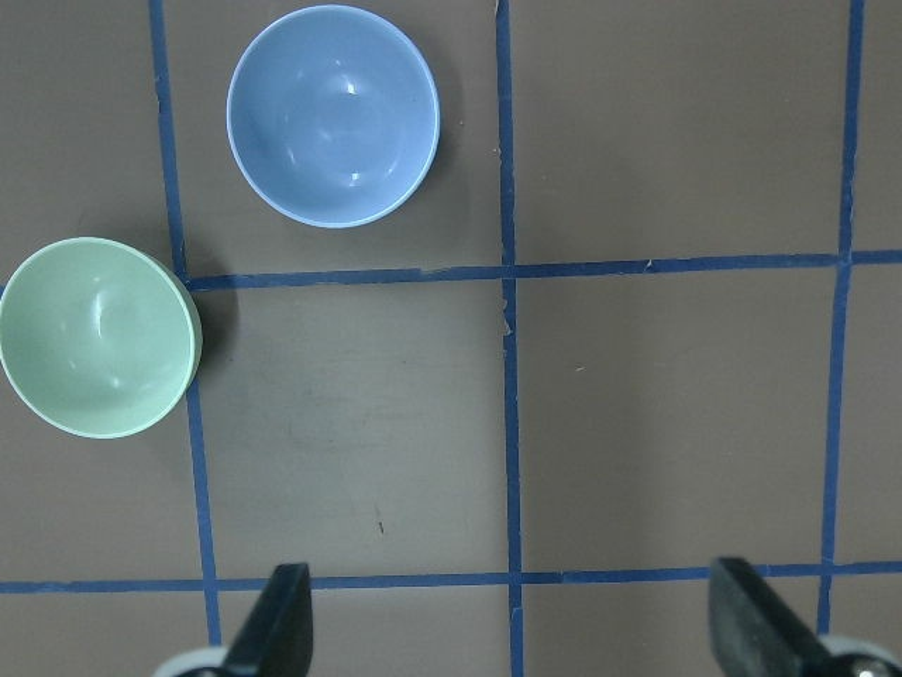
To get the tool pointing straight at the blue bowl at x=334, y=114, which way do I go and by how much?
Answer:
0.098 meters to the left and 0.180 meters up
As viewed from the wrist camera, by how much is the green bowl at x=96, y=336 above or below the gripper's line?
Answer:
0.025 meters up
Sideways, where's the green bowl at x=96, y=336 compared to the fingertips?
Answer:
0.277 meters to the left
